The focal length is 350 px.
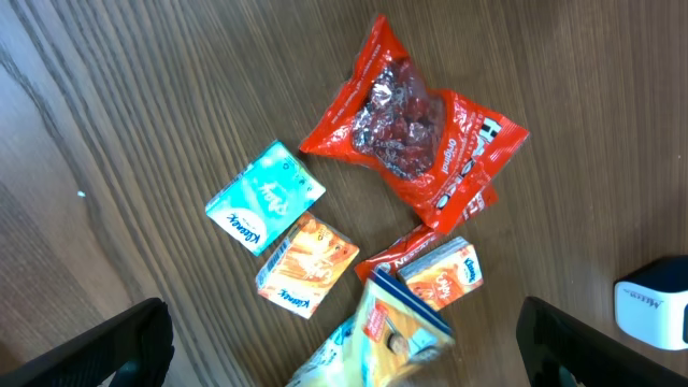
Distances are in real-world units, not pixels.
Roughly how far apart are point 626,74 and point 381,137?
0.995 ft

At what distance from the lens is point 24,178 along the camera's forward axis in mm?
229

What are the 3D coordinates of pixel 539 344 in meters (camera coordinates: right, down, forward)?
(0.048, 0.037, 0.085)

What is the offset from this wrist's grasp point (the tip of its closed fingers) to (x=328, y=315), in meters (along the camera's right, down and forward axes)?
(-0.015, 0.080, 0.232)

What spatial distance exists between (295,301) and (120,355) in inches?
8.29

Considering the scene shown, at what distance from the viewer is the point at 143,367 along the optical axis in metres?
0.085

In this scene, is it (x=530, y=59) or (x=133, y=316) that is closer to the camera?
(x=133, y=316)

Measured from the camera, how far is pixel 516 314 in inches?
15.91

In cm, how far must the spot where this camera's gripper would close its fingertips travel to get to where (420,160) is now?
19.5

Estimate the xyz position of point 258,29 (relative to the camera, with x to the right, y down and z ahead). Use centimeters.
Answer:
(-6.2, -11.8, 24.9)

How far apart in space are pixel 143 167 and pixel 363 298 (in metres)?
0.202

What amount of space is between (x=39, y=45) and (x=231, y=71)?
0.114 metres

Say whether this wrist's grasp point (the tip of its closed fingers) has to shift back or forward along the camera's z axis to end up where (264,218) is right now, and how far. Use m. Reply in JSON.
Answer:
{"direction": "forward", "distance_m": 0.160}

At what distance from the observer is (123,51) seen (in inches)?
8.98

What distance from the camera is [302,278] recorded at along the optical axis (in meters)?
0.277

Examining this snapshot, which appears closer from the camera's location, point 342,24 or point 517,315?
point 342,24

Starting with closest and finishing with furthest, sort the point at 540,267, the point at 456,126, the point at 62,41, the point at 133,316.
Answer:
the point at 133,316, the point at 62,41, the point at 456,126, the point at 540,267

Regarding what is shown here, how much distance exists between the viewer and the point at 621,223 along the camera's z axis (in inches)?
16.55

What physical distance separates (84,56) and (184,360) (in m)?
0.244

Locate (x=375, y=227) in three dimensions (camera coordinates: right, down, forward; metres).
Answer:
(0.028, 0.030, 0.319)

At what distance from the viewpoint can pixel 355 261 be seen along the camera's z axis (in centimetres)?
32.1

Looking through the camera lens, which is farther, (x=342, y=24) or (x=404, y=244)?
(x=404, y=244)

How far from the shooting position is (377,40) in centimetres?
24.8

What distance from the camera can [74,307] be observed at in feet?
0.848

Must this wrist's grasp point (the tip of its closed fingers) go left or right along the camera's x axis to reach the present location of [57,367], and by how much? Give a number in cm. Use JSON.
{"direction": "left", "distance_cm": 5.0}

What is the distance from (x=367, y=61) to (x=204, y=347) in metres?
0.269

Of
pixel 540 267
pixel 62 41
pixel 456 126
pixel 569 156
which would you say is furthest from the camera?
pixel 540 267
